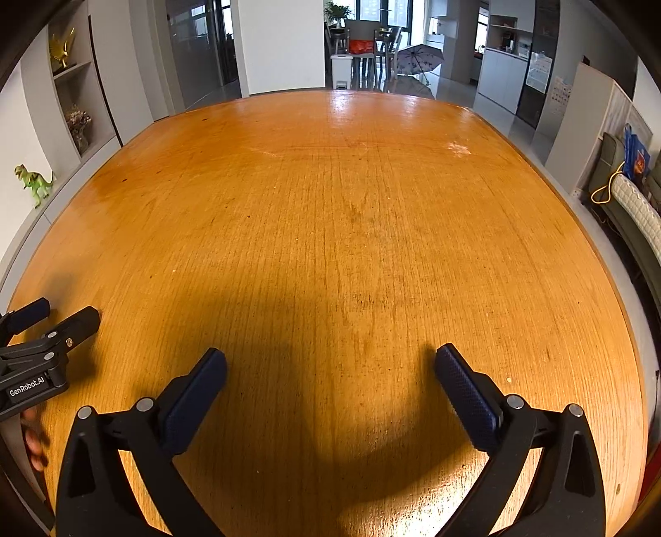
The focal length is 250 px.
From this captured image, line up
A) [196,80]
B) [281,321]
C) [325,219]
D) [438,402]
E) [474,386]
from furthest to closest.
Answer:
[196,80], [325,219], [281,321], [438,402], [474,386]

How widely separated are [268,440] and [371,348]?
0.066m

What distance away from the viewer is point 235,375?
0.111 m

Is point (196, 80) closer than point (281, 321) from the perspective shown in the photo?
No

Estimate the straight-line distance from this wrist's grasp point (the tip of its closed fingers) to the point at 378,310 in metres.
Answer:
0.030

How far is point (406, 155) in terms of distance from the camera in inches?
9.40

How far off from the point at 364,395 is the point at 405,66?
415.3cm

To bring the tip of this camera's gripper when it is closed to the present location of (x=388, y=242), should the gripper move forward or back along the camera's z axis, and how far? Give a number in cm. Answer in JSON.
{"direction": "forward", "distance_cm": 3.3}

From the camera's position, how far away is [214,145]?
26.8 cm

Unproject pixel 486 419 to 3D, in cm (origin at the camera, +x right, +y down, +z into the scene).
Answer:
(4.9, 4.6, 6.1)

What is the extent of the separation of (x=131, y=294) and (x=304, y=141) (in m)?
0.229

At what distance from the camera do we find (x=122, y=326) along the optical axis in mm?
122

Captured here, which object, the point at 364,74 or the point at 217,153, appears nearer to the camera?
the point at 217,153

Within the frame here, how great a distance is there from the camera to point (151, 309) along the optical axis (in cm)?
13.1

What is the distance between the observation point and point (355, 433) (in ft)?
0.316

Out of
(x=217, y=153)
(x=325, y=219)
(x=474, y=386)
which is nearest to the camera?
(x=474, y=386)

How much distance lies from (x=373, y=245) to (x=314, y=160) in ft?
0.404

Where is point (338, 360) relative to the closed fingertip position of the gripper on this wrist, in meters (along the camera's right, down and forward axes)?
(0.002, 0.004, -0.012)

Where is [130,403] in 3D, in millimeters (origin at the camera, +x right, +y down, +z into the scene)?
(-112, 71, 95)

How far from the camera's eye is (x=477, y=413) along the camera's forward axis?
68 mm

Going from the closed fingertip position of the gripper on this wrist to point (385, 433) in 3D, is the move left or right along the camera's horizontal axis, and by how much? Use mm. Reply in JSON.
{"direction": "right", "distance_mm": 22}

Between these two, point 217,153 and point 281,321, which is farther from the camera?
point 217,153

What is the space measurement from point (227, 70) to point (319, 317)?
425.8 centimetres

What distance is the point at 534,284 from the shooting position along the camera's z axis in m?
0.142

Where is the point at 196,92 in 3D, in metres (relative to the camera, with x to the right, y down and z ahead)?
(-1.607, -2.190, 2.106)

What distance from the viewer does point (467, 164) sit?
0.238 meters

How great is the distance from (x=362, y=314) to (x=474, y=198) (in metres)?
0.158
